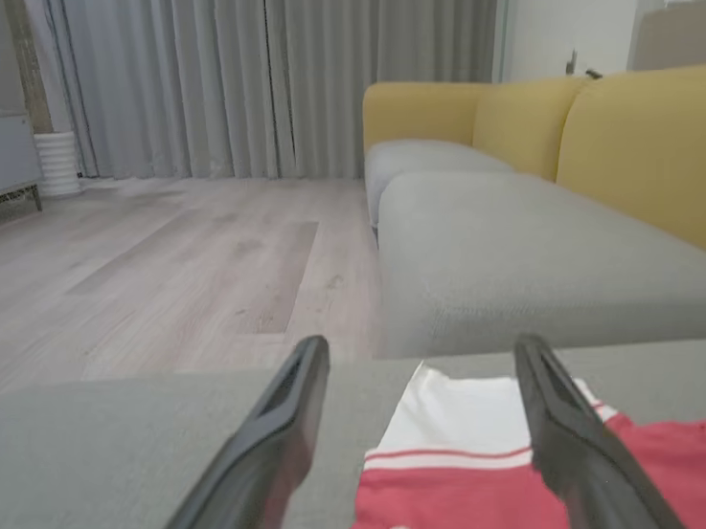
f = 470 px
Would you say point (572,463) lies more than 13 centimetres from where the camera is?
no

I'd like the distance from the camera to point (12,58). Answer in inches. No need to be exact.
around 114 inches

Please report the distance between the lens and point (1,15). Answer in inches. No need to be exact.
around 114 inches

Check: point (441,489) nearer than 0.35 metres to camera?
yes

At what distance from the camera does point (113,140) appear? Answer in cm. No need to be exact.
around 358 centimetres

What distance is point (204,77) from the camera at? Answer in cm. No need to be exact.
around 347 centimetres

